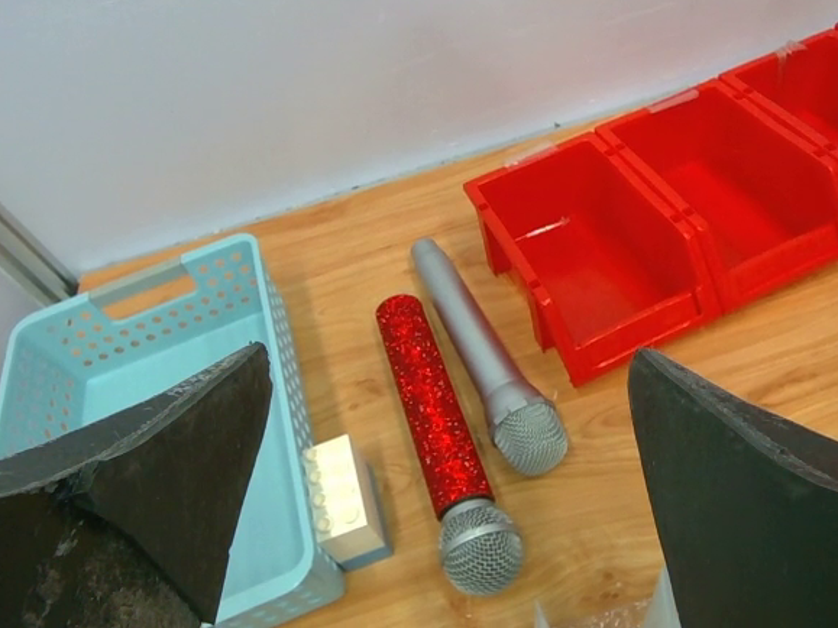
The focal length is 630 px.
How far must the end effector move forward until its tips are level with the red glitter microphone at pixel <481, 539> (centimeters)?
around 3.2 cm
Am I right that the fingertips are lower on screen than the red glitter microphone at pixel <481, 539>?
no
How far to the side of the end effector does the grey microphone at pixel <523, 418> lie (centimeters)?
right: 4.5 cm
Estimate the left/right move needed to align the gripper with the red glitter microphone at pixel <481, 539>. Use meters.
right: 0.016 m
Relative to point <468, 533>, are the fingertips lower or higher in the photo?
higher
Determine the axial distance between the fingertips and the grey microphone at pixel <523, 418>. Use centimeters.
around 10.8 cm
